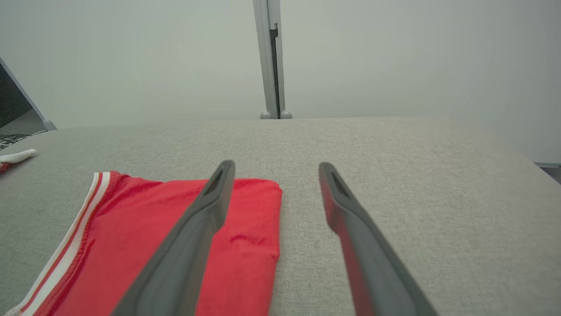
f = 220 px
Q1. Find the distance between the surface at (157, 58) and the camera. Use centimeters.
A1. 64.3 cm.

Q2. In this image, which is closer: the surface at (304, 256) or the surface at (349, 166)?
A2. The surface at (304, 256).

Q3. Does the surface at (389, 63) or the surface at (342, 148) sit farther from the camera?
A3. The surface at (389, 63).

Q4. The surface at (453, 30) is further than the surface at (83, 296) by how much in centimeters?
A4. 33.8 cm.

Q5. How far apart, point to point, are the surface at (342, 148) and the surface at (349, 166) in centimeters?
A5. 4.4 cm.

